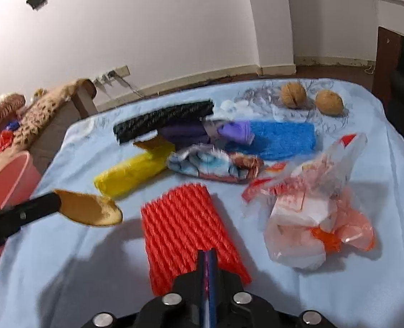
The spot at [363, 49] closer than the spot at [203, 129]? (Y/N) N
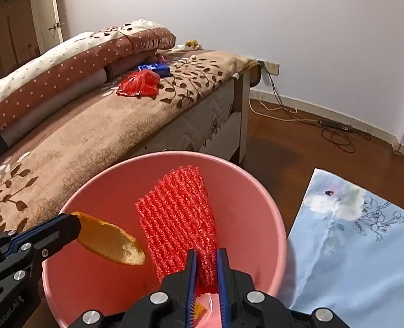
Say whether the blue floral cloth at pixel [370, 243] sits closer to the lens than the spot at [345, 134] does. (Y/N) Y
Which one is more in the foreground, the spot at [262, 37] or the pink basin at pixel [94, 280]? pink basin at pixel [94, 280]
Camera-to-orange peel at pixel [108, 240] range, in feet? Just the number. 0.5
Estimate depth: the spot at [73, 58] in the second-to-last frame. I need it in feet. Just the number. 4.8
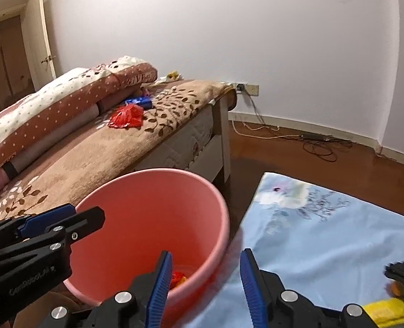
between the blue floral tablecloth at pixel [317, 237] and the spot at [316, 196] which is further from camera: spot at [316, 196]
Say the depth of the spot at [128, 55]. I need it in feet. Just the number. 6.2
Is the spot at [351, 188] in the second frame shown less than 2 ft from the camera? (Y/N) Y
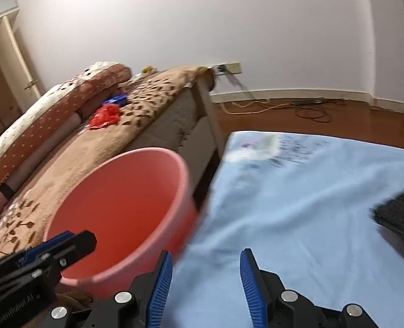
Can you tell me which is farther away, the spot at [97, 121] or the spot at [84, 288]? spot at [97, 121]
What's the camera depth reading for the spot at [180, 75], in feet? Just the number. 2.7
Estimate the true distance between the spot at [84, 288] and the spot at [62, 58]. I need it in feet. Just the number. 8.8
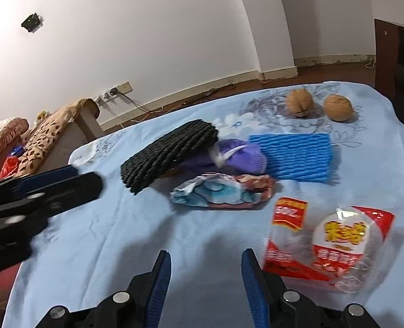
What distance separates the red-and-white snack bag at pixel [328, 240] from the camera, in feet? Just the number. 0.4
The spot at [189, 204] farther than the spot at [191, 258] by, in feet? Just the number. 0.1
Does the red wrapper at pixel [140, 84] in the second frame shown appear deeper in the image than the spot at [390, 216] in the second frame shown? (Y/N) Y
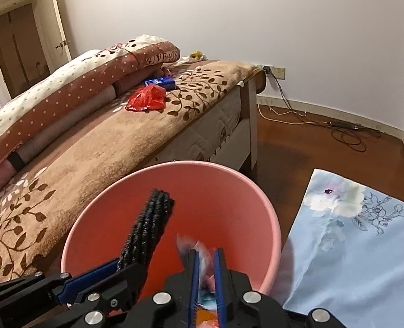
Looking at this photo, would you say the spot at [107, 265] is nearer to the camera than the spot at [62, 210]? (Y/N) Y
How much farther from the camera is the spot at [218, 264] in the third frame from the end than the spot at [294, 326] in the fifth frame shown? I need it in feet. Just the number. 0.4
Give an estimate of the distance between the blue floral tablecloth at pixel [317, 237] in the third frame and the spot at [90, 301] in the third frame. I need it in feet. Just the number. 0.9
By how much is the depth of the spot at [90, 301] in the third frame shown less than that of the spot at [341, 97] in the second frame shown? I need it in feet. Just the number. 3.7
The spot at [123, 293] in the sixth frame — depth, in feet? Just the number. 0.3
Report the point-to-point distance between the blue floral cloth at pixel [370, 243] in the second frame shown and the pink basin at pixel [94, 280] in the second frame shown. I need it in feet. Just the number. 1.0
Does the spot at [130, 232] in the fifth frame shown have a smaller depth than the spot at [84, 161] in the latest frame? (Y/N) Y
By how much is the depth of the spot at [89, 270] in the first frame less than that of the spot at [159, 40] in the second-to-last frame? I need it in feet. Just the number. 4.2
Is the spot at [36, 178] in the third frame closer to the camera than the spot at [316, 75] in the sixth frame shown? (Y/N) Y
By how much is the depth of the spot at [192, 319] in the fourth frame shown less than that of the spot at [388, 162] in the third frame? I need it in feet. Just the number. 3.4
